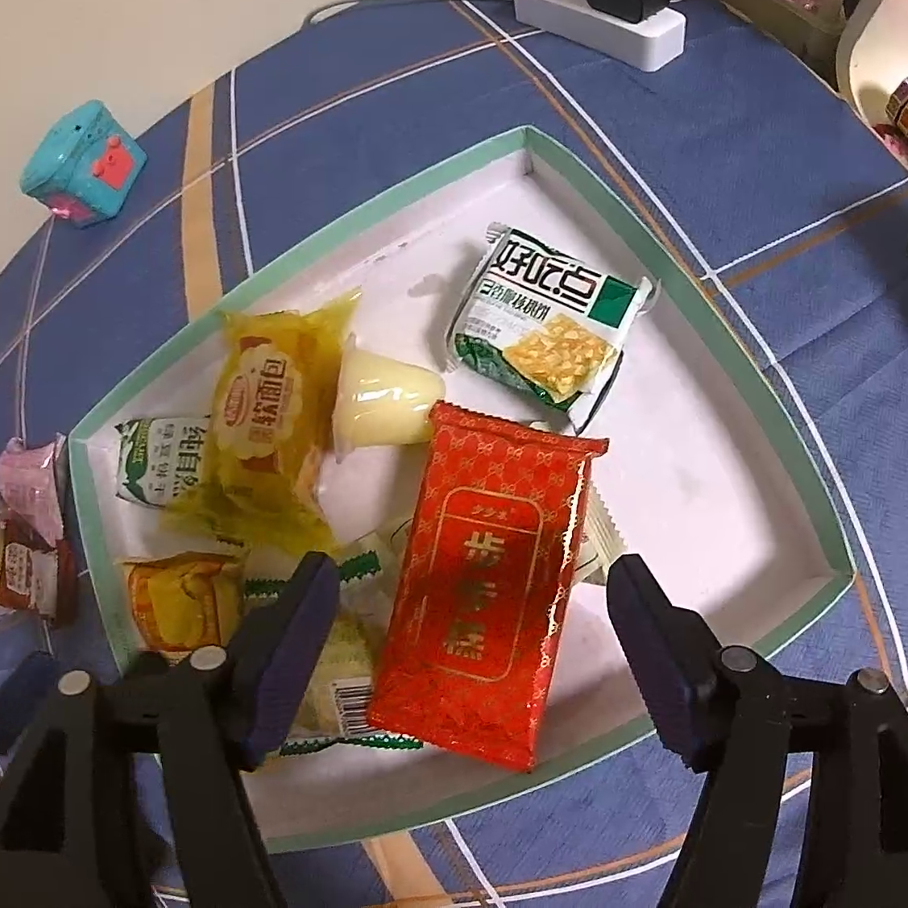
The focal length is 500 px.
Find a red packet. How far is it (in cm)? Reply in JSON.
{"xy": [488, 586], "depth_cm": 14.5}
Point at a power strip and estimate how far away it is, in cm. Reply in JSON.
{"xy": [601, 18], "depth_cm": 21.6}
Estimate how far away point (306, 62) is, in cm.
29.4
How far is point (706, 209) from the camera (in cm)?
19.8
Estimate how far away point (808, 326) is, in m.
0.174
